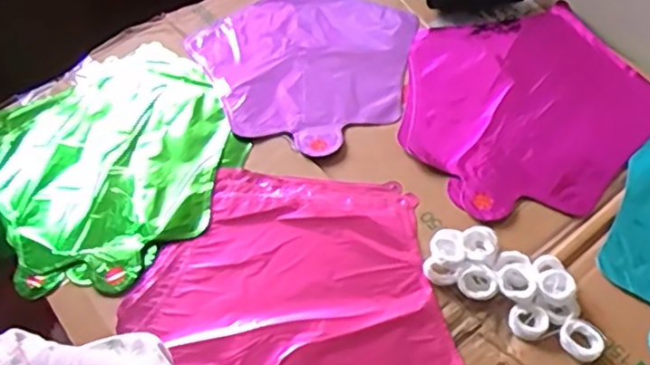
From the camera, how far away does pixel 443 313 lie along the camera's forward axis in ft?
1.612

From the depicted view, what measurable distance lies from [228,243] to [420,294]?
0.543 feet

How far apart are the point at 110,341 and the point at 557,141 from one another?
42.2 cm

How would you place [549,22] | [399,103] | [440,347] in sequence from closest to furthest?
[440,347]
[399,103]
[549,22]

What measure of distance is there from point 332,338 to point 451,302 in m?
0.096

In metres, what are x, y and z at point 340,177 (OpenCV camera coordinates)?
(0.014, -0.004, 0.576)

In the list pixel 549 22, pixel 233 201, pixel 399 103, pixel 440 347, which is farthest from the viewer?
pixel 549 22

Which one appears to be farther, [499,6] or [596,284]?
[499,6]

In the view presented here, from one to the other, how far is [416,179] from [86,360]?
31.5 centimetres

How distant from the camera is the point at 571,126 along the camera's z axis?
0.603 meters

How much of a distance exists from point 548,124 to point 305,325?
0.995 feet

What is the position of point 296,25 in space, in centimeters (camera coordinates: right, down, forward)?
(-3.2, -17.9, 71.9)

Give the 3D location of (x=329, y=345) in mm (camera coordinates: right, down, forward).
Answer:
(3, 123, 479)

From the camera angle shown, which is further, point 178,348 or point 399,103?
point 399,103

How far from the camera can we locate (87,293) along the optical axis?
523 millimetres

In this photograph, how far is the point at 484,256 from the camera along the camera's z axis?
1.645ft

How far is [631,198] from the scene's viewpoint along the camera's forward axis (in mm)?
547

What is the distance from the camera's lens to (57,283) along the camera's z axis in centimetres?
52.9

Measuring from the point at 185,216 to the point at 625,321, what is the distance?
1.180ft

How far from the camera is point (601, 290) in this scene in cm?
49.5

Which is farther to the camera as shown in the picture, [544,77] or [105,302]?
[544,77]

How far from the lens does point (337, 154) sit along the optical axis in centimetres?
59.1

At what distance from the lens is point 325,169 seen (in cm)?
58.3
